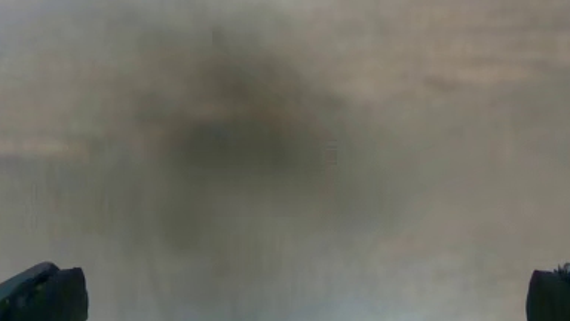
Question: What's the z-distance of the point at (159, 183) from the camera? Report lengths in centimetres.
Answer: The depth is 32.2 cm.

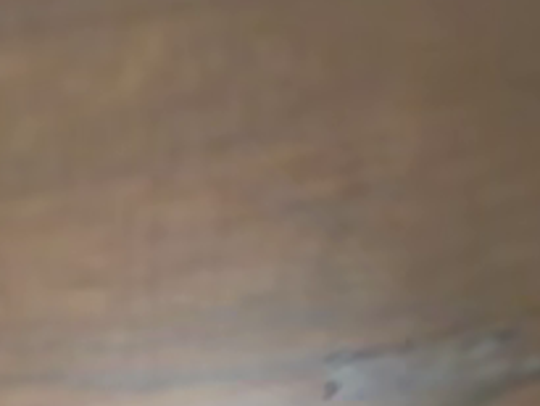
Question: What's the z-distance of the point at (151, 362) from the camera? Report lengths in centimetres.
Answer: The depth is 34.3 cm.

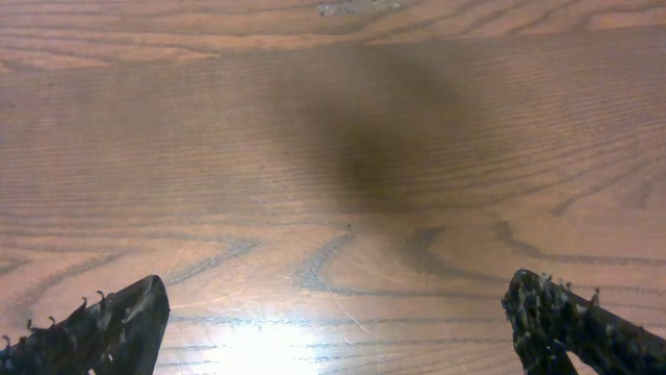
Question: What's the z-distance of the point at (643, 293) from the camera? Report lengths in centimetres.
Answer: The depth is 28.0 cm.

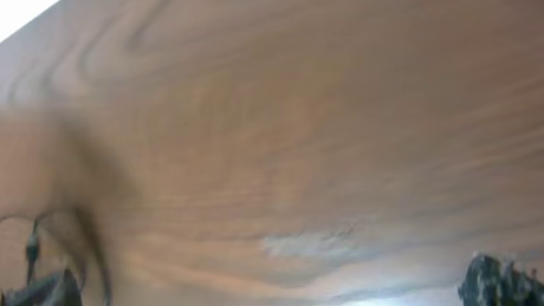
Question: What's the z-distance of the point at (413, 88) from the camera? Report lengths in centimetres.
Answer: The depth is 23.5 cm.

